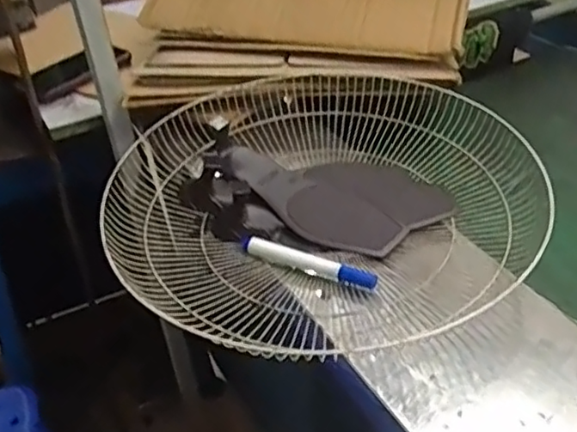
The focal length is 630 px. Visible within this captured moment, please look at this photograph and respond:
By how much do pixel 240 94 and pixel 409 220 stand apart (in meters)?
0.271

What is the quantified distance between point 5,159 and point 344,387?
0.613m

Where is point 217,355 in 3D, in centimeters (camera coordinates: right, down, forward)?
(-15.8, 31.5, 143.6)

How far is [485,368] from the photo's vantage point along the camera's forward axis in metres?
0.530

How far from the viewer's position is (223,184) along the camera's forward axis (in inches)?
27.87

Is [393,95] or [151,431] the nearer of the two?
[393,95]

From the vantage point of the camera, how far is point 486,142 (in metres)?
0.712

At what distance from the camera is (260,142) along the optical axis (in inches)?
30.63

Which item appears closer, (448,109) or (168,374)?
(448,109)

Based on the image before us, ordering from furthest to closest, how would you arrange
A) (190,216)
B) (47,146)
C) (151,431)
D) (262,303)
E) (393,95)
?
(151,431) > (47,146) > (393,95) > (190,216) > (262,303)

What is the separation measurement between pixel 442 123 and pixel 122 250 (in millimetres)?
397

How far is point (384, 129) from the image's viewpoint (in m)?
0.770

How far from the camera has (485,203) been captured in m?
0.659

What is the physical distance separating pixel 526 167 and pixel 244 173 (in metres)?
0.303

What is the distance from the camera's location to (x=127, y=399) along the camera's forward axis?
140.2 cm

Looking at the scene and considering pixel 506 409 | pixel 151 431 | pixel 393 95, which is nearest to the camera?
pixel 506 409

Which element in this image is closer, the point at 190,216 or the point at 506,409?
the point at 506,409

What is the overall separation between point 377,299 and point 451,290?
0.230ft

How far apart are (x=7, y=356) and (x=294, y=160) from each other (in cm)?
118.3

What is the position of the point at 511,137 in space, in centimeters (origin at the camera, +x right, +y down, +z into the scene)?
(24.5, -8.6, 68.1)

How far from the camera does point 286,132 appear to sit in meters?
0.779

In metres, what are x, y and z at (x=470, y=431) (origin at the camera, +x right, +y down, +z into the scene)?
(0.143, 0.170, 0.489)

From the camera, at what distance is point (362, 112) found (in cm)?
77.2
